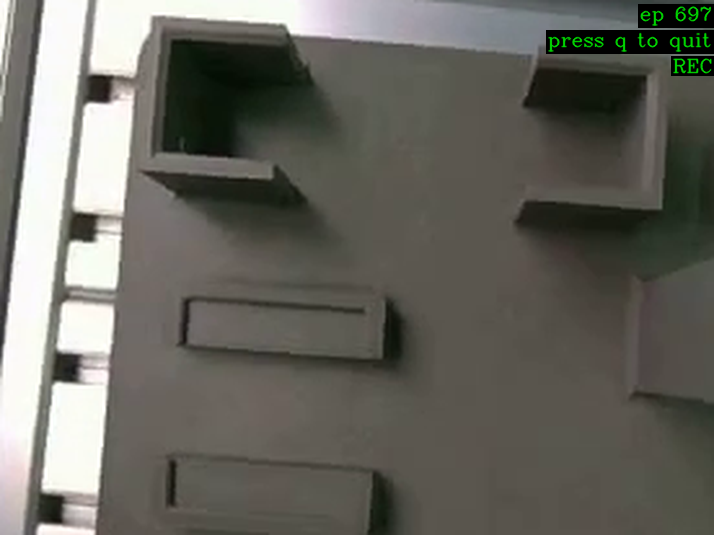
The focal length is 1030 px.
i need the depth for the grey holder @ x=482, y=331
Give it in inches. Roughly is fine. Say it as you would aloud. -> Eleven inches.
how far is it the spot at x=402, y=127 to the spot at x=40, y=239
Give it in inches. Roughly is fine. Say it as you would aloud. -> Four inches.
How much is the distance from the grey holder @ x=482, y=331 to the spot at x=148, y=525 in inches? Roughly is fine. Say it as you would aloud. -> Four inches.
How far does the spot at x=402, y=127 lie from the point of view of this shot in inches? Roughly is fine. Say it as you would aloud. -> Eleven inches.
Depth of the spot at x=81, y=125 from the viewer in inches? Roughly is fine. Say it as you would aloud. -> Twelve inches.
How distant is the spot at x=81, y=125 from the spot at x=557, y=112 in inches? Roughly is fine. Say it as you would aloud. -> Five inches.
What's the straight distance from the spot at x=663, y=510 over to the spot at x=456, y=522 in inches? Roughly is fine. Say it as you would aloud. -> Two inches.
